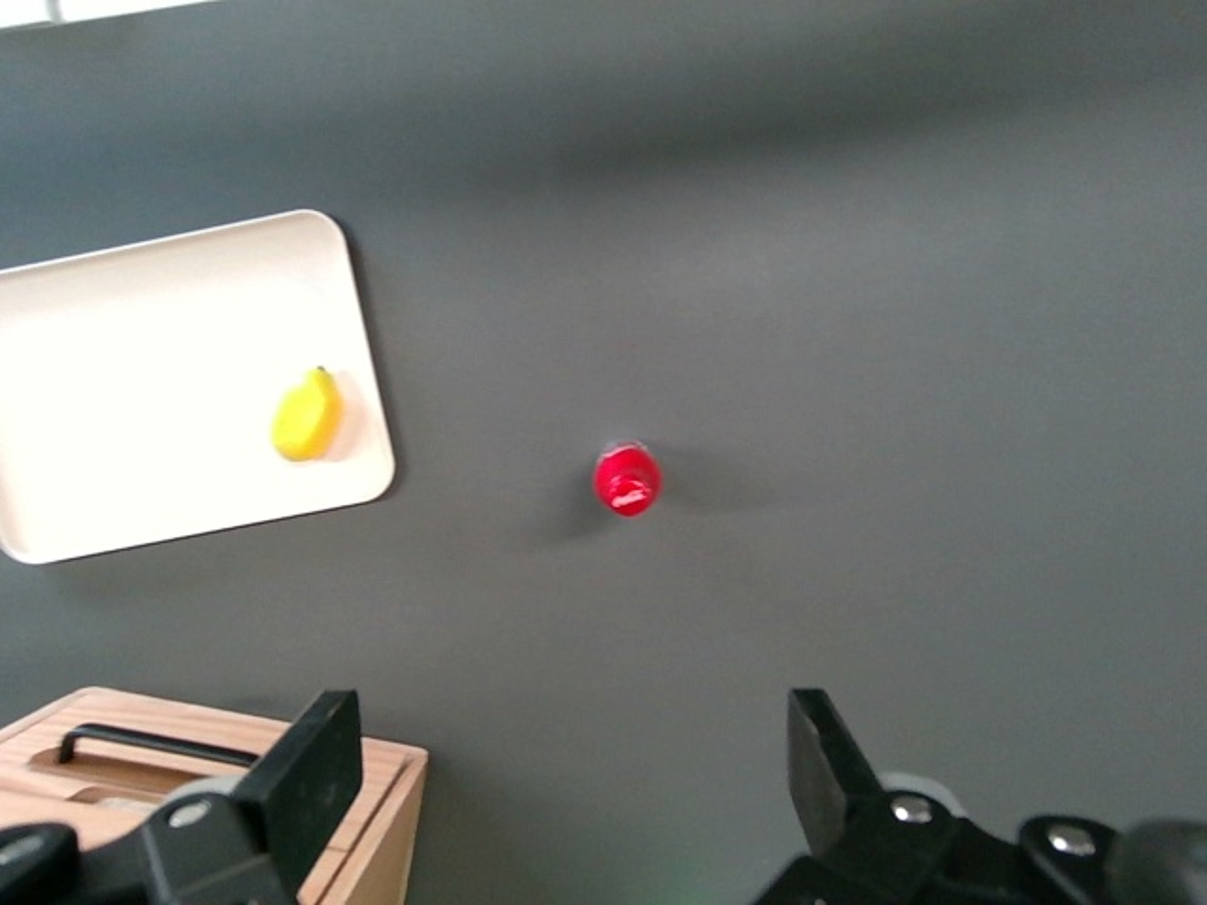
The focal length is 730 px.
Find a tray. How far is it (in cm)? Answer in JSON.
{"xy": [151, 396], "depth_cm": 65.9}
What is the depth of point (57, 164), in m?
0.641
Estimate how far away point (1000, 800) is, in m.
0.697
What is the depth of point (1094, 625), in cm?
68.2
